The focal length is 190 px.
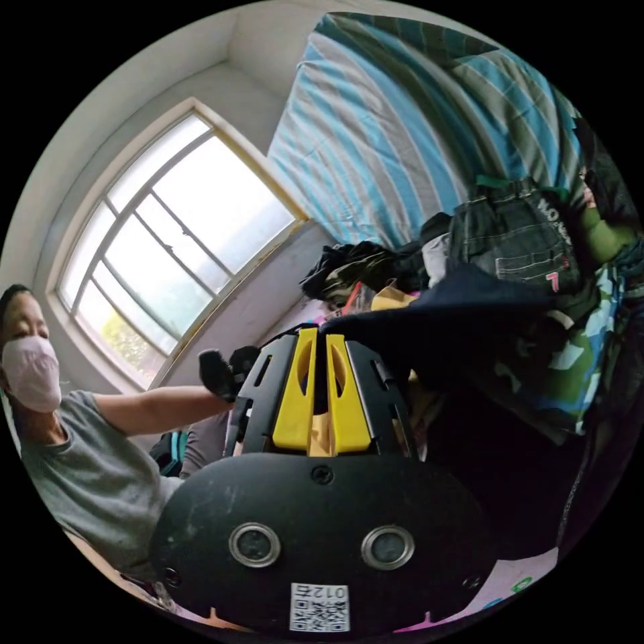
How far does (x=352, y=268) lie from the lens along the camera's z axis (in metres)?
0.882

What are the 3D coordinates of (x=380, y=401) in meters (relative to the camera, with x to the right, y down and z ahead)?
(0.023, 0.030, 0.073)

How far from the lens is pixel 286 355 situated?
0.093m

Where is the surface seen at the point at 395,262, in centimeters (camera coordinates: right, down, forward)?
(33.9, -30.9, 82.1)

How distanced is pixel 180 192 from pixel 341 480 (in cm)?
229.4

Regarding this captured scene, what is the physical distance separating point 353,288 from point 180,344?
5.678ft

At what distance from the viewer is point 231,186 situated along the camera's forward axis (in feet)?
4.560

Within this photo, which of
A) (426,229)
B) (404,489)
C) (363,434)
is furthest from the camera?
(426,229)

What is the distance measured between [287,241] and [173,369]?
68.83 inches

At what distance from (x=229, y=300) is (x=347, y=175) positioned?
4.528ft

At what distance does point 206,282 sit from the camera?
5.390 ft

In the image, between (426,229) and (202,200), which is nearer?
(426,229)

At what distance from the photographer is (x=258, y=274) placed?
5.240ft

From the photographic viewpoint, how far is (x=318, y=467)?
0.046 metres

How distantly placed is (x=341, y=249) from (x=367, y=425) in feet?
4.067

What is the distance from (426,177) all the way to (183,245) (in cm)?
200.3

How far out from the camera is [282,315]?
5.671ft

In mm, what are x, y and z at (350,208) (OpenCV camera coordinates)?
(152, -665, 929)

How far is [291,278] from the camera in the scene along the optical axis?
5.599 feet

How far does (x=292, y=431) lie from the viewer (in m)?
0.062

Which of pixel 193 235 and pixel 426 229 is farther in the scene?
pixel 193 235

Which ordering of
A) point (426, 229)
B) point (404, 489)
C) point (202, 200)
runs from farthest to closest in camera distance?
1. point (202, 200)
2. point (426, 229)
3. point (404, 489)
